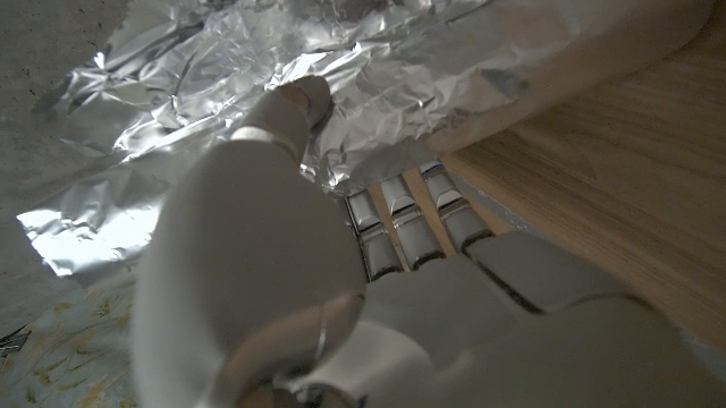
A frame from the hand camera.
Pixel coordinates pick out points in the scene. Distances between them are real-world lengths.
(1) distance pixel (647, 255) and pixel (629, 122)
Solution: 9.2 cm
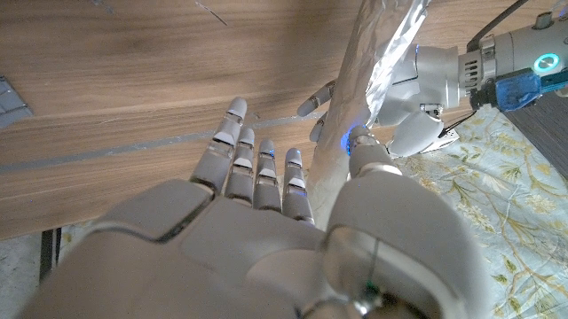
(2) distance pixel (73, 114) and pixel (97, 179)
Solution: 17.3 cm
